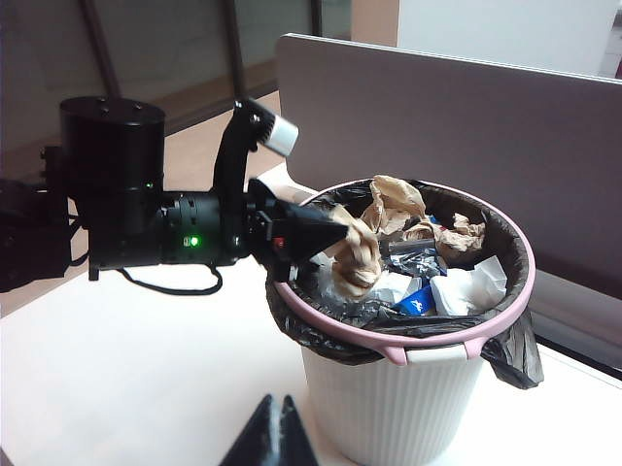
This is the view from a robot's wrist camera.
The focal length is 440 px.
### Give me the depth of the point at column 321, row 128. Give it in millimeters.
Roughly 886 millimeters

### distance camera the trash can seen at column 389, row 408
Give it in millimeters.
Roughly 413 millimeters

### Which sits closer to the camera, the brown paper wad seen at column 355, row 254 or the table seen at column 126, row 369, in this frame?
The brown paper wad

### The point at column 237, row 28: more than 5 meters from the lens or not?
No

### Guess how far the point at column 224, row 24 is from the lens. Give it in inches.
Roughly 138.4 inches

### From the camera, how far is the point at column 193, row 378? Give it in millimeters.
Roughly 627 millimeters

